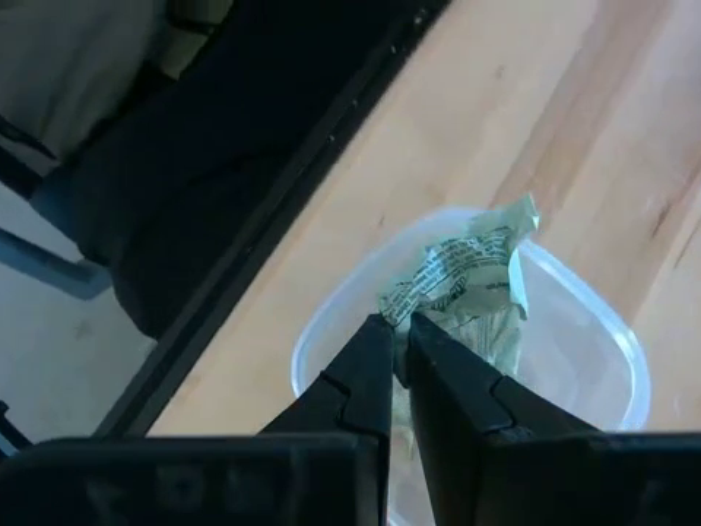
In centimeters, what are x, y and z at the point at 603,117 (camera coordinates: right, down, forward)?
(11.1, -6.4, 20.4)

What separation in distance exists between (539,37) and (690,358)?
15.6cm

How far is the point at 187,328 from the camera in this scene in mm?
211

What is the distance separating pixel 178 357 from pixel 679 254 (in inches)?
8.22

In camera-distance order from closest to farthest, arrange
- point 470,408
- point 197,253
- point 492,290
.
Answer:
1. point 470,408
2. point 492,290
3. point 197,253

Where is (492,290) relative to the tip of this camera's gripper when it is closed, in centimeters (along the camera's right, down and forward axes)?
(2.1, -1.1, 0.6)

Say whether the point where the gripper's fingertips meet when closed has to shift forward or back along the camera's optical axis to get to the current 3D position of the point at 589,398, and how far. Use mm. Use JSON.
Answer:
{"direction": "forward", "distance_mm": 62}

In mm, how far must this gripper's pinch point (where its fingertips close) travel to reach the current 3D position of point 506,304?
27

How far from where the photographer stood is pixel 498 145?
210 mm

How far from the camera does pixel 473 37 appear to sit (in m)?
0.231

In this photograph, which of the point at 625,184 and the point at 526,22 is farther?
the point at 526,22

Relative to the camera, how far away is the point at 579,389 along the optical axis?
0.567ft

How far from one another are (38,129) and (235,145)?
0.210 m

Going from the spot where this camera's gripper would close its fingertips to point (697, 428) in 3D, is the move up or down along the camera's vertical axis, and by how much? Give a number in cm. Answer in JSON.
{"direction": "down", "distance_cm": 4.0}

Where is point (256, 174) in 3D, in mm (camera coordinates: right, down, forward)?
(-85, -80, 434)

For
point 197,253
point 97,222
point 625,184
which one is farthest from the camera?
point 97,222

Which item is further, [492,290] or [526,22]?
[526,22]

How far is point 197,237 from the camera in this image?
0.437m

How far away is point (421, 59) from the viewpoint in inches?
9.17

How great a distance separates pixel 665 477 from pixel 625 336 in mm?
161

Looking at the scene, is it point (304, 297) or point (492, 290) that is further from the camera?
point (304, 297)

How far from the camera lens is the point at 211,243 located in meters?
0.434

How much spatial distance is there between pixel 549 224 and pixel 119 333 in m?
1.043

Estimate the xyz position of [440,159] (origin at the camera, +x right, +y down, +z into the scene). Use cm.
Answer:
(4.0, -4.6, 21.3)

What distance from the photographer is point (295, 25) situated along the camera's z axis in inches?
18.50

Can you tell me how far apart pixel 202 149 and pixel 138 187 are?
0.075 meters

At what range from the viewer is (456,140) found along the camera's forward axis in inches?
8.45
